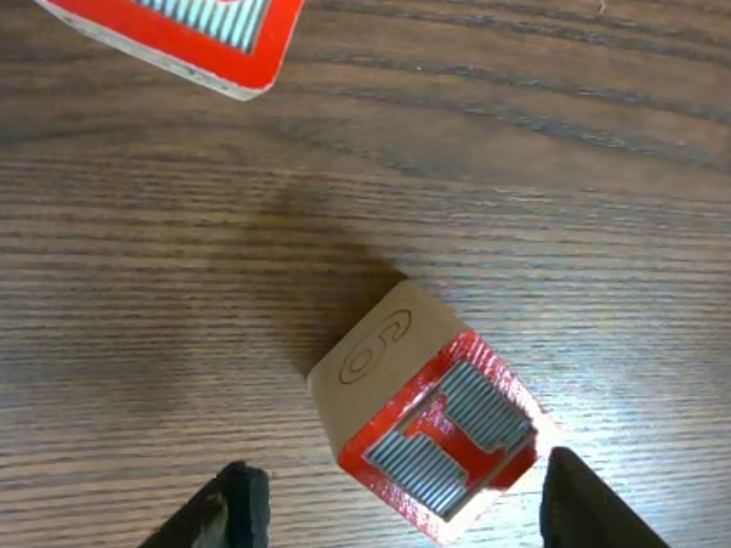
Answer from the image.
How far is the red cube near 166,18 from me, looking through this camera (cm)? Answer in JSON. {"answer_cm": 6.8}
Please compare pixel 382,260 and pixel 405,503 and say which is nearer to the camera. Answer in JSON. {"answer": "pixel 405,503"}
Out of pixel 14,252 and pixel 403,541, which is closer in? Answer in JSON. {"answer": "pixel 14,252"}
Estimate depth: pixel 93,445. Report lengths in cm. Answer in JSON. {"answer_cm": 10.9}
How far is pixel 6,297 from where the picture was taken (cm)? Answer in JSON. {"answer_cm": 9.9}
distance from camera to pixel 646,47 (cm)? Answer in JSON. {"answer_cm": 11.7}
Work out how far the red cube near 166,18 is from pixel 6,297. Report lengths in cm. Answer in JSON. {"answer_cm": 6.0}
